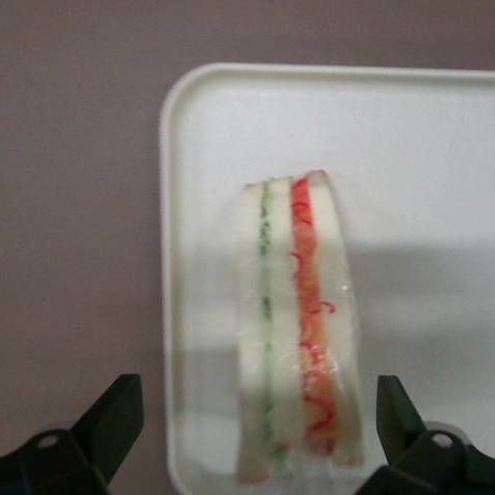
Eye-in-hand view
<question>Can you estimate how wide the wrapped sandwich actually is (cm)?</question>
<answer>Around 4.8 centimetres, I'd say.</answer>
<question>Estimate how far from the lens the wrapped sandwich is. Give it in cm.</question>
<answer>Roughly 15.4 centimetres.</answer>
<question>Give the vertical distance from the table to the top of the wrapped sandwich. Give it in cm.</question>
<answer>It reaches 9.8 centimetres.</answer>
